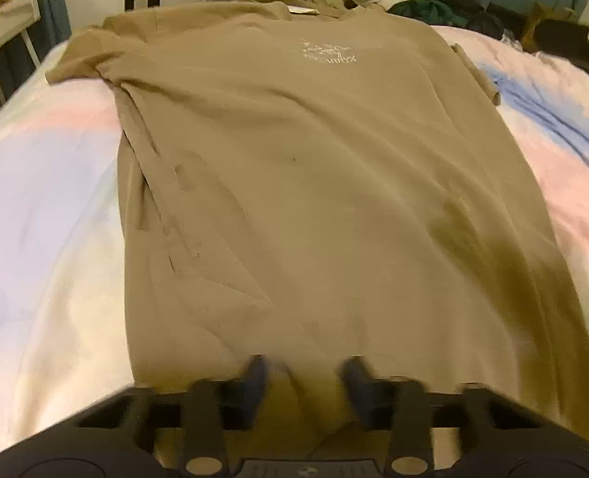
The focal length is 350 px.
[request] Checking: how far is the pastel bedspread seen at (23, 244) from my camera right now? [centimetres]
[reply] 20 cm
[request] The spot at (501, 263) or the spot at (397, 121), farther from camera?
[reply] the spot at (397, 121)
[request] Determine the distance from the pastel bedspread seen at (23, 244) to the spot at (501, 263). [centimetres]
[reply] 34 cm
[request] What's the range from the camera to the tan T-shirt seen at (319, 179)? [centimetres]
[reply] 24 cm
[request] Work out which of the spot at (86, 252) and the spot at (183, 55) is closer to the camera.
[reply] the spot at (86, 252)
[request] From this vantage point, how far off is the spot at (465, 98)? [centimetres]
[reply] 34 cm
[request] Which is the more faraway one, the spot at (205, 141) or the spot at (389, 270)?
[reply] the spot at (205, 141)
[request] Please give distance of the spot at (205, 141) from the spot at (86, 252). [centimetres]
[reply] 12 cm
